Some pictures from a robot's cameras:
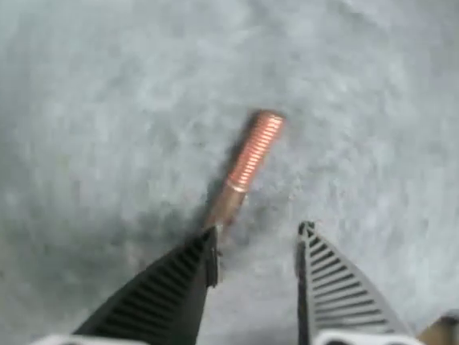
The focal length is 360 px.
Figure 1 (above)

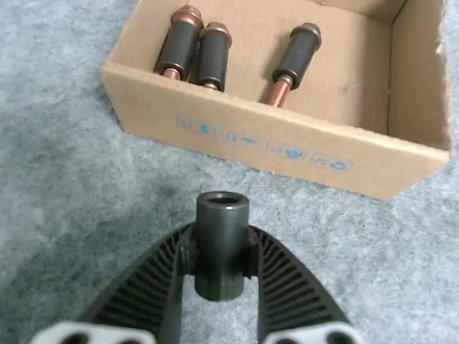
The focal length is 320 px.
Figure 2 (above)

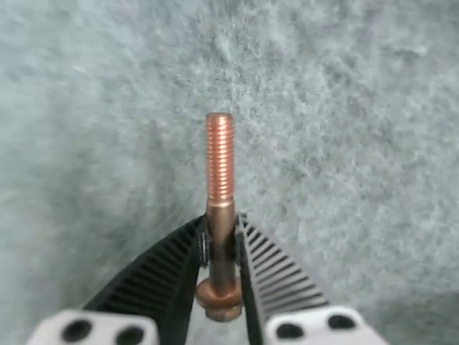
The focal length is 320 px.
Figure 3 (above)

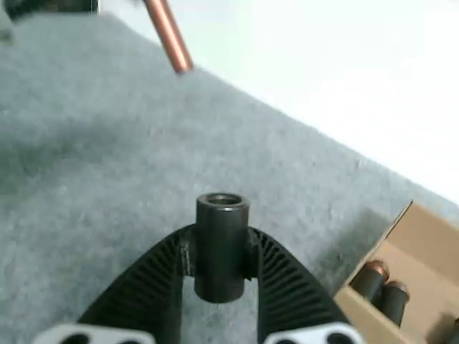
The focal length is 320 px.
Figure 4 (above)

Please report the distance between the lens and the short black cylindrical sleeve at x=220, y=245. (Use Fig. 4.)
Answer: 4.4 inches
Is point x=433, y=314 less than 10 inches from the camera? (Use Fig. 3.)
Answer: Yes
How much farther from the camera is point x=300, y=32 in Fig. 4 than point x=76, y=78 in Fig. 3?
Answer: 10.6 inches
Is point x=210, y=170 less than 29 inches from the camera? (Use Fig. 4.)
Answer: Yes
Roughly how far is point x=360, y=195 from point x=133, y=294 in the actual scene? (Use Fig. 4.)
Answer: 13.2 inches
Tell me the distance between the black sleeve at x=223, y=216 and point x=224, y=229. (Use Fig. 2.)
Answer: 0.2 inches
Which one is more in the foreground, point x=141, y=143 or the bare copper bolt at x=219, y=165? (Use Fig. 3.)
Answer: The bare copper bolt at x=219, y=165
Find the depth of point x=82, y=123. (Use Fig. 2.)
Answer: 7.0 inches
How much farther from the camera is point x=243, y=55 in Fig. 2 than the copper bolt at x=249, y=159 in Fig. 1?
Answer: 3.1 inches
